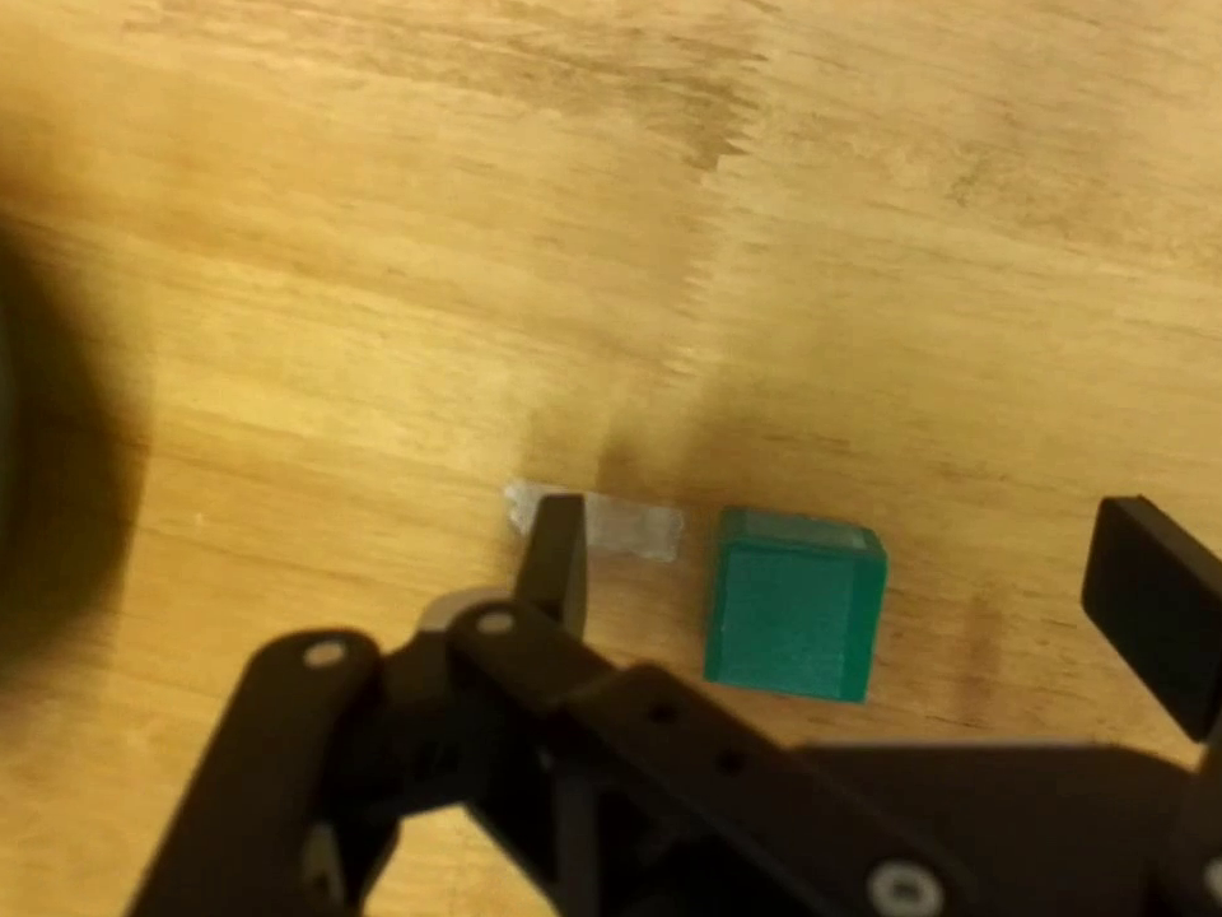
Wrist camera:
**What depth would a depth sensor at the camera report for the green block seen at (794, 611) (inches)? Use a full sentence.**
The distance between the lens and the green block seen at (794, 611) is 7.3 inches.

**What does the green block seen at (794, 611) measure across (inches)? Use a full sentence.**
For the green block seen at (794, 611), the width is 1.3 inches.

